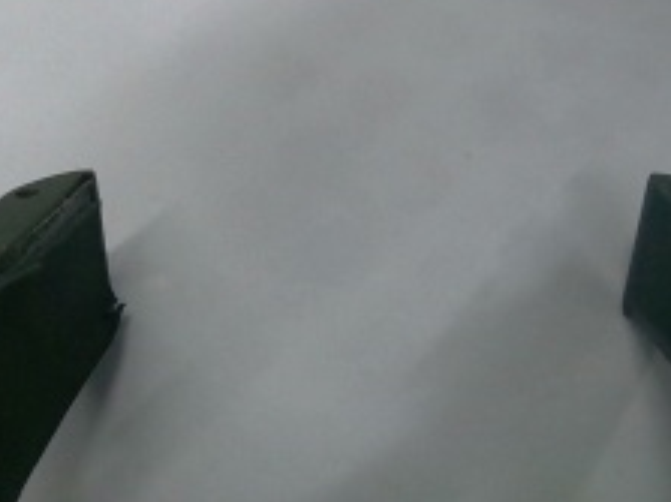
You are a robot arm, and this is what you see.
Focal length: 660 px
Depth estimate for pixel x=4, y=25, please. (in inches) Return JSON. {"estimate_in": 4.8}
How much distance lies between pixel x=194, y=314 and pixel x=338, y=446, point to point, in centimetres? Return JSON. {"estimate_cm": 3.0}
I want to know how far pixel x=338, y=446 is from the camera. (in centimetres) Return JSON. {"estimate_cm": 9.6}
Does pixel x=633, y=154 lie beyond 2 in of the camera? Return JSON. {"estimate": true}
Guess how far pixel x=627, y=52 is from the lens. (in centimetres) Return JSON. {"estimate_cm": 12.4}
